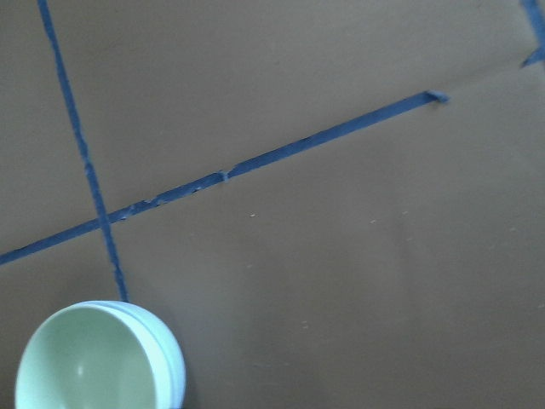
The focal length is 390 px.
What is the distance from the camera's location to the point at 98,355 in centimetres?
34.7

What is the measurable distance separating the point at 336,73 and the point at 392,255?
15.6 centimetres

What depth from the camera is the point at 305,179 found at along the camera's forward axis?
13.08 inches

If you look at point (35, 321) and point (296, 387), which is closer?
point (296, 387)

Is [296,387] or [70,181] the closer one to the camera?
[296,387]

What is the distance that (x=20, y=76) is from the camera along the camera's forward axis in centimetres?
39.6

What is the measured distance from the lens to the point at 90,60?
37.9 centimetres

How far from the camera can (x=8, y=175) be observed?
1.300 feet

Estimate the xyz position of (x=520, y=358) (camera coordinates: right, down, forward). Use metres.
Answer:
(0.186, 0.117, 0.295)

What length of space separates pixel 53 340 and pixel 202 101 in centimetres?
23.7

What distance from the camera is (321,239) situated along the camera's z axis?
32.8 centimetres

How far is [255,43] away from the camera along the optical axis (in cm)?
34.4

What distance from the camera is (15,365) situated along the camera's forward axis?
1.276 ft

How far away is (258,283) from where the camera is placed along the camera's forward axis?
33.9cm

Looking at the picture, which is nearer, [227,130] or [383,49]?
[383,49]

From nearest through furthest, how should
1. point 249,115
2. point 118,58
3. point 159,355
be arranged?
1. point 159,355
2. point 249,115
3. point 118,58

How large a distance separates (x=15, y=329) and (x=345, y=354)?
0.32m

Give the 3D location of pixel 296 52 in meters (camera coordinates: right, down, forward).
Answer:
(0.020, -0.129, 0.336)

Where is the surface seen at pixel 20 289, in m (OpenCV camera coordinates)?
(-0.251, 0.085, 0.390)

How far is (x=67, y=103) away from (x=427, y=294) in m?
0.37

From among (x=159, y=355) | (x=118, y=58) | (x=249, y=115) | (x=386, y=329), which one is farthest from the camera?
(x=118, y=58)

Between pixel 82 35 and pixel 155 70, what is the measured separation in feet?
0.29
